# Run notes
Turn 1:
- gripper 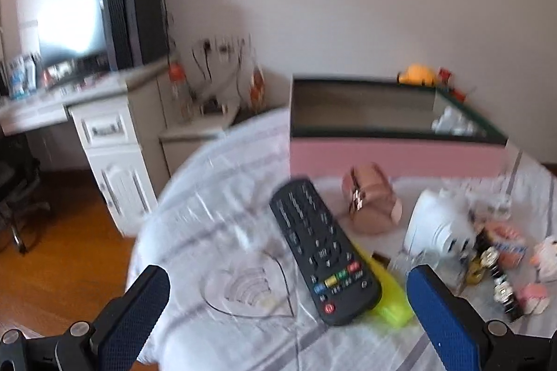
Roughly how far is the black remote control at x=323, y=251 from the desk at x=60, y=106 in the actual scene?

115.8 centimeters.

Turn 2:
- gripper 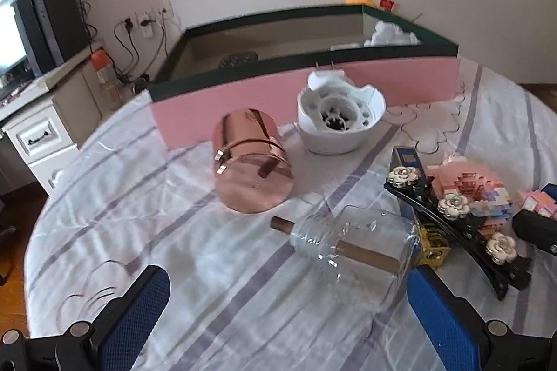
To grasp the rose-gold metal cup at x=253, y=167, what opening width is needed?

4.0 centimeters.

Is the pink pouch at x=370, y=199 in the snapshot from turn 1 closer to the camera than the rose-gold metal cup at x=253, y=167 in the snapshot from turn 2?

No.

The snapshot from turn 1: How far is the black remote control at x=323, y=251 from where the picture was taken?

20.1 centimeters.

